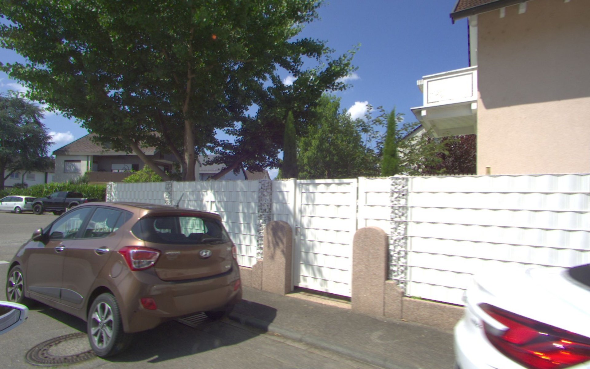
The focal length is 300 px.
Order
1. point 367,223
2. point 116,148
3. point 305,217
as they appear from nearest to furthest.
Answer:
point 367,223 → point 305,217 → point 116,148

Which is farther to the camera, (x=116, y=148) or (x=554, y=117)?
(x=116, y=148)

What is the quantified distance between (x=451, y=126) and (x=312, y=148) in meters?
22.9

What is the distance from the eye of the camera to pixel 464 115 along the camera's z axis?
849 centimetres

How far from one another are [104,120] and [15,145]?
45230 mm

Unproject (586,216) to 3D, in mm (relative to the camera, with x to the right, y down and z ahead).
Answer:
(3199, 273, 3317)

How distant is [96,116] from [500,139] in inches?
377

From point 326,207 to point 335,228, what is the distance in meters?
0.37

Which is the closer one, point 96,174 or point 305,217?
point 305,217

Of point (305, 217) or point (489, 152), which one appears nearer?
point (305, 217)

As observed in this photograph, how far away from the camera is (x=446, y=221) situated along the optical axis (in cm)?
404

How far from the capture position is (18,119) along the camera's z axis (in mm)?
35501

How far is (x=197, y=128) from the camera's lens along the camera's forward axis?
9.65 meters

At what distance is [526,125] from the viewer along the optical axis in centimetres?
570

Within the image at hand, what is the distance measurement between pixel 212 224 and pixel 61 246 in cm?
180

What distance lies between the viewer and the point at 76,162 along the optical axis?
37443mm

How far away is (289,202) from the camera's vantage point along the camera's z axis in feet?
17.9

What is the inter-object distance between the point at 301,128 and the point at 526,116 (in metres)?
4.87

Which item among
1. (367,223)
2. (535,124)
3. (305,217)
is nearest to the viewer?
(367,223)

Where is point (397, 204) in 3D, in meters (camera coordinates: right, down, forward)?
(1.47, 0.19, 4.35)

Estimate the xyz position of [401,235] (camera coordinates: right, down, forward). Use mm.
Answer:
(1518, 621, 4308)

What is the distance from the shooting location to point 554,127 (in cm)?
547

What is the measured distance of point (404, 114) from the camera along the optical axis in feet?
20.3
